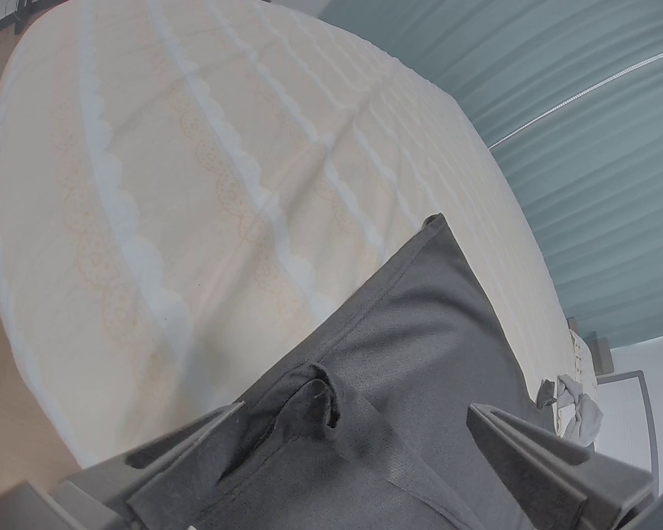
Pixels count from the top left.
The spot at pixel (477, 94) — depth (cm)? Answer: approx. 108.9 cm
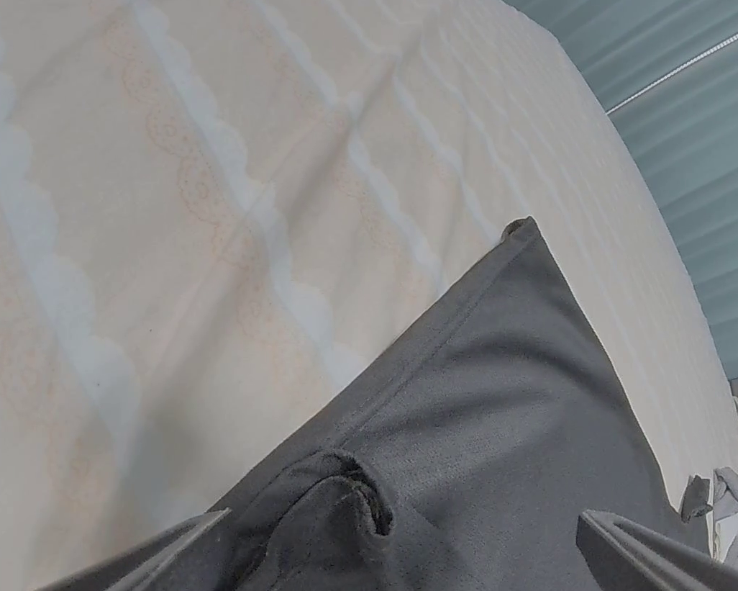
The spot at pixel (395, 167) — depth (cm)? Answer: approx. 20.5 cm
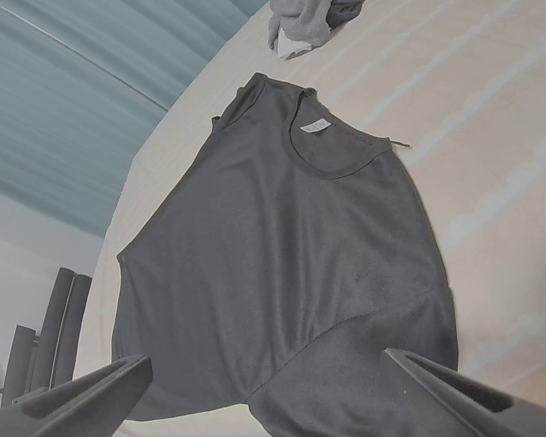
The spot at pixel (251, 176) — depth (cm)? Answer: approx. 33.8 cm
